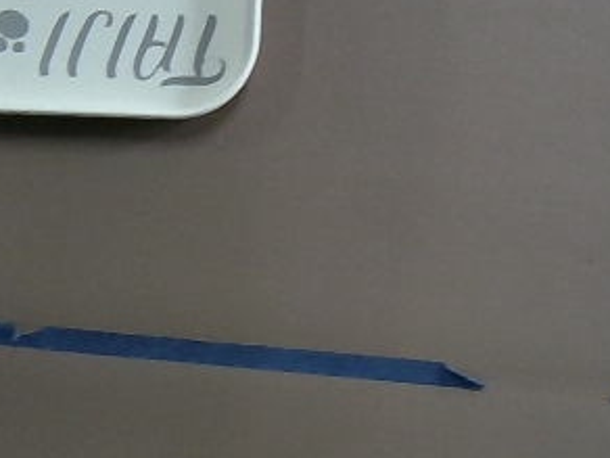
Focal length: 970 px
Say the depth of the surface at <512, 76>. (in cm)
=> 40.9cm
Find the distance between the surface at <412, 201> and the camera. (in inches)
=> 15.9in
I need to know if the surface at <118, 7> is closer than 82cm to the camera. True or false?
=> true
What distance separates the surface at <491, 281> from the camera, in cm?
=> 39.9cm
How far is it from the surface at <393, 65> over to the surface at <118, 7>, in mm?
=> 121mm
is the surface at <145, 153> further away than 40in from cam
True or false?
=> false
